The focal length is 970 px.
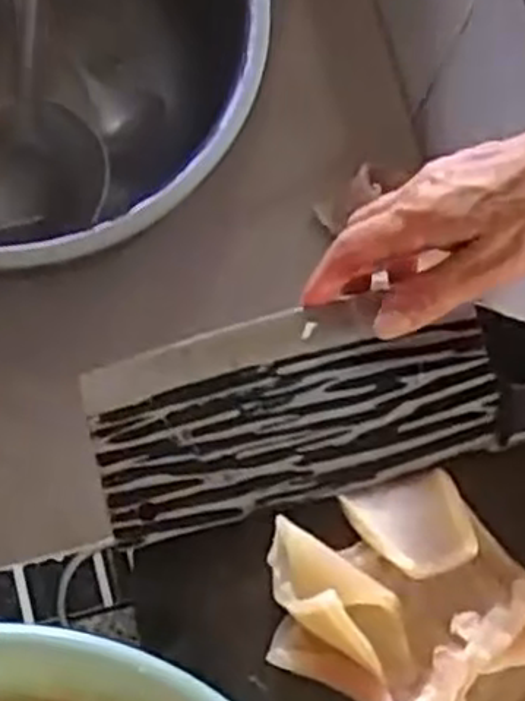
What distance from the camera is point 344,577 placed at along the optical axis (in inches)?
16.62

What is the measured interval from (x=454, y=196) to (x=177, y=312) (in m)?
0.363

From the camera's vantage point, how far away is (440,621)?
43.7cm

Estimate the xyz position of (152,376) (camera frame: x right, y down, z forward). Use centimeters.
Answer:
(-5.3, 1.3, 46.7)

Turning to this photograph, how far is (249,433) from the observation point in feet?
1.500

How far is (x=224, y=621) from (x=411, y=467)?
11.3cm

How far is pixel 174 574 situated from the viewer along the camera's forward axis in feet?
1.427

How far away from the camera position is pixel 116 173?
2.278ft

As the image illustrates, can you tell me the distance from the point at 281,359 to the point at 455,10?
13.89 inches

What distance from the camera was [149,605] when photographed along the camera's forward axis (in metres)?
0.431

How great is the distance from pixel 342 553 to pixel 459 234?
0.480ft

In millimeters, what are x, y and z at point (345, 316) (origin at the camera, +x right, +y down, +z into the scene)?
(39, -15, 478)

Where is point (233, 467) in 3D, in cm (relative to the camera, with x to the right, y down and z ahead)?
(-1.4, 5.5, 45.2)

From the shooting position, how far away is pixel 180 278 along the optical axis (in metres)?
0.742

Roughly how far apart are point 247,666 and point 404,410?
5.50 inches

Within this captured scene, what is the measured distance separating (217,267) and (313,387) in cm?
30.4

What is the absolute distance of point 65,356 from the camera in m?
0.711

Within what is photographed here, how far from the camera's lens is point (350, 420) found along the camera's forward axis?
18.14 inches
